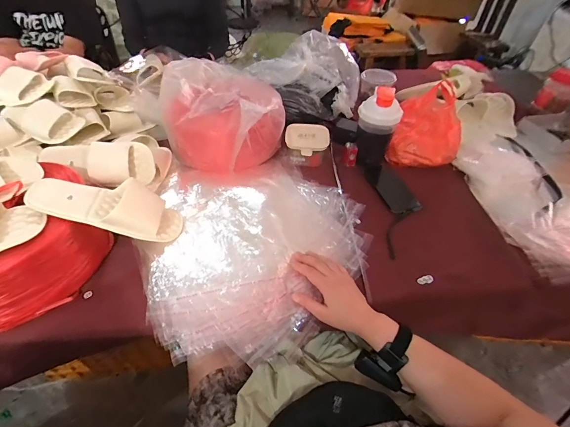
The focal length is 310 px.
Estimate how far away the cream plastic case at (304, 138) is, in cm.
81.0
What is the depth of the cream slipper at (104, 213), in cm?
52.5
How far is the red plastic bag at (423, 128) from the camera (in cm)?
82.5
